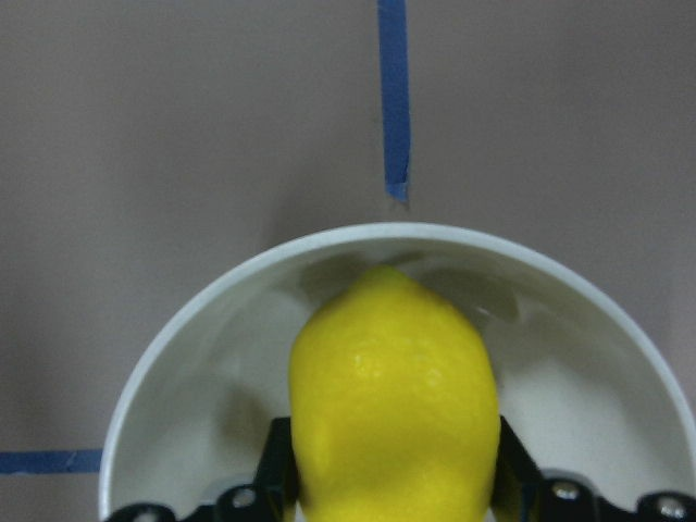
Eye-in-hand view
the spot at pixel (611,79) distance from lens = 176 mm
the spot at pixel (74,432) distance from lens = 204 mm
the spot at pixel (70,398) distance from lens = 202 mm
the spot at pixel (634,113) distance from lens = 177 mm
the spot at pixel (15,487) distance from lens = 209 mm
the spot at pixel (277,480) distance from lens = 120 mm
